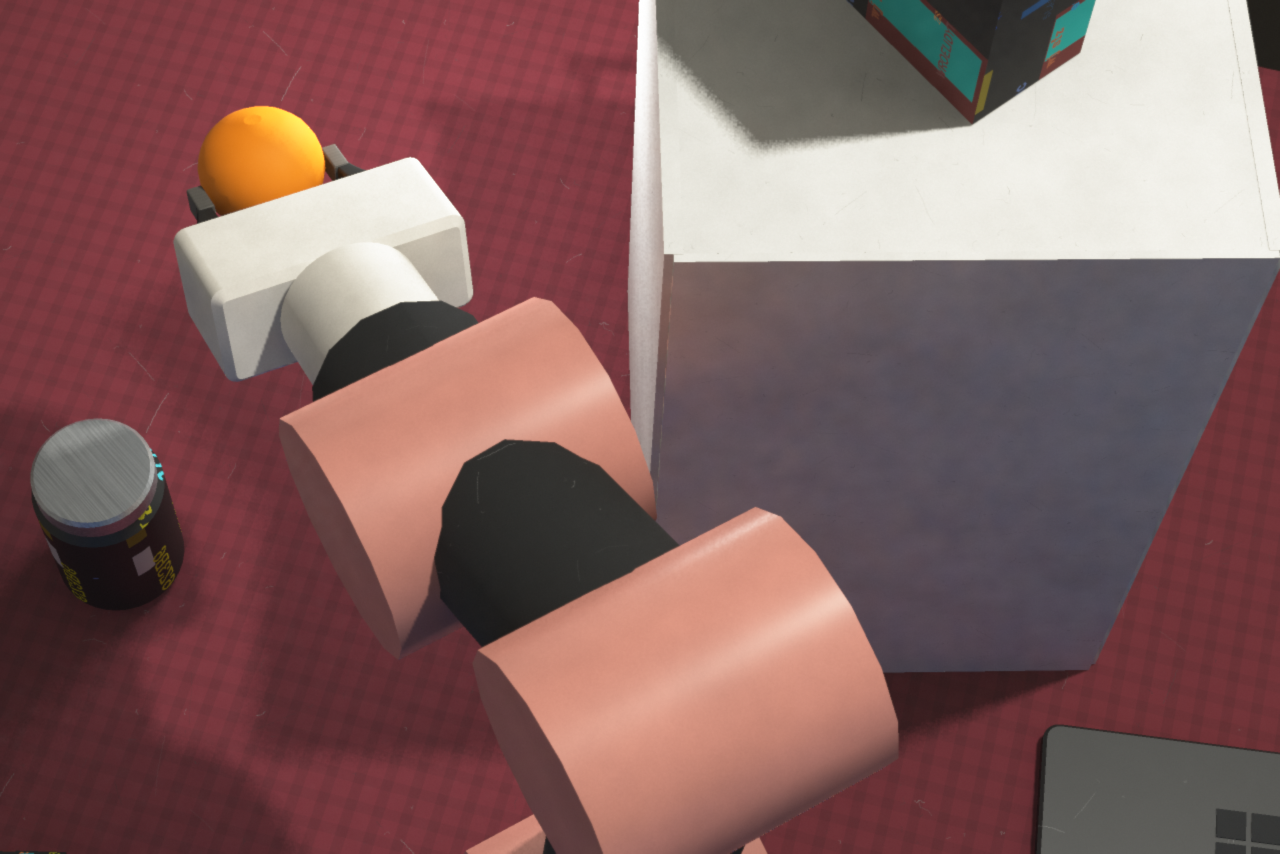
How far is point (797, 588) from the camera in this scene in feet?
2.941

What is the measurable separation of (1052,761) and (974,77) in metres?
0.478

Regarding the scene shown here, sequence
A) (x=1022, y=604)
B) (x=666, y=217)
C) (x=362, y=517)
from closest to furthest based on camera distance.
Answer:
(x=362, y=517) < (x=666, y=217) < (x=1022, y=604)

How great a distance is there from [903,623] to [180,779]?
40.0cm

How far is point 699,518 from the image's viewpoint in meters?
1.246

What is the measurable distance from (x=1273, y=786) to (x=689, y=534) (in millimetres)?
370

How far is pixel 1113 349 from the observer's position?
3.638ft

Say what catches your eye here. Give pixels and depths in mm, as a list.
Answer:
- jar (107, 514): 1338 mm

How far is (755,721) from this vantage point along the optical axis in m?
0.882

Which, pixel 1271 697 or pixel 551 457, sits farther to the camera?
pixel 1271 697

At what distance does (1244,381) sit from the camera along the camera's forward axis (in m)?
1.518

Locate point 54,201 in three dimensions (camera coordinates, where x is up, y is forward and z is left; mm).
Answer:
(138, 1556, 357)

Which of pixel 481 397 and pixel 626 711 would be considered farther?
pixel 481 397

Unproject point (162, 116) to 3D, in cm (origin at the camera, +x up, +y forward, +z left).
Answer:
(19.3, 158.8, 29.7)

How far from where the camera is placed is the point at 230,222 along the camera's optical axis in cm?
114.2

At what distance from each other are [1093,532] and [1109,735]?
174 millimetres

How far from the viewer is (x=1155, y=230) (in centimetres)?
105.0

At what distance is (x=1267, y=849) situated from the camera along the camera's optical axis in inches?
53.78
